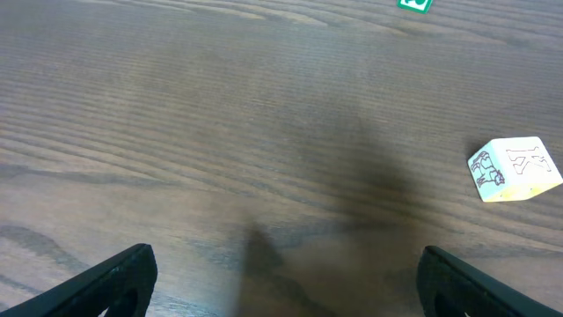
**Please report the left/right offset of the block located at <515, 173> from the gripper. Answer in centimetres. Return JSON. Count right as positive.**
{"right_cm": 13}

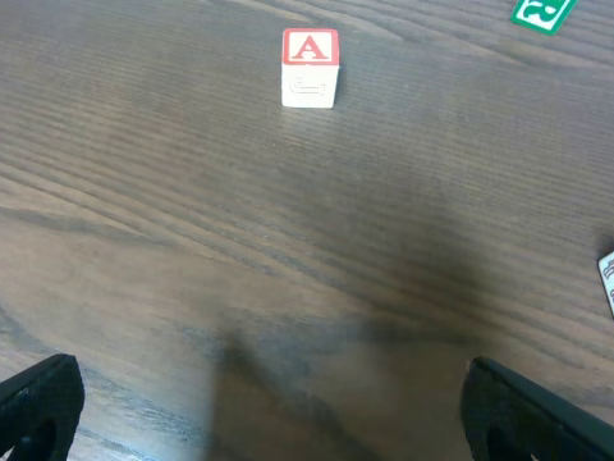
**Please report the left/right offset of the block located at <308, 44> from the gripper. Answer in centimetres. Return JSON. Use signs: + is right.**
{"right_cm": 2}

